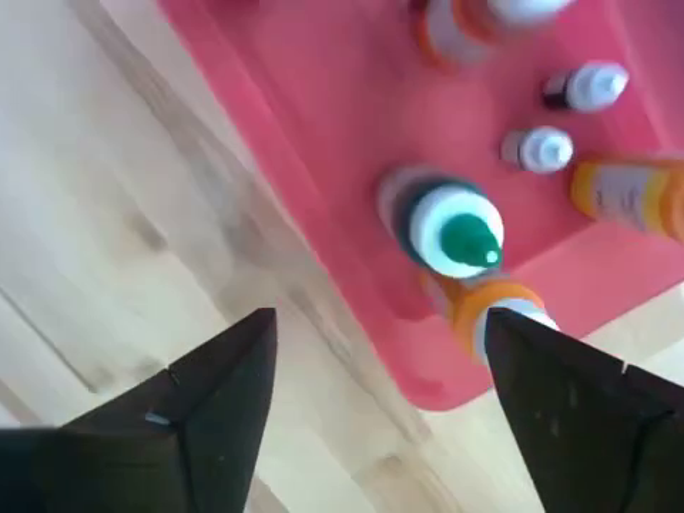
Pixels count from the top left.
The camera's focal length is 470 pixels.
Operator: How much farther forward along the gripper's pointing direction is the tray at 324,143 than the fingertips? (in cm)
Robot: 13.9 cm
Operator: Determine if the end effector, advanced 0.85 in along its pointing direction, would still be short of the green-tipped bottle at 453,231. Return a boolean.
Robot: true
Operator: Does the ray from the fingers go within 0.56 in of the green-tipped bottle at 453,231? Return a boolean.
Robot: false
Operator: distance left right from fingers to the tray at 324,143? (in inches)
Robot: 0.9 in left
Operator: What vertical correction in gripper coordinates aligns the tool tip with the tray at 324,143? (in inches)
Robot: 1.0 in up
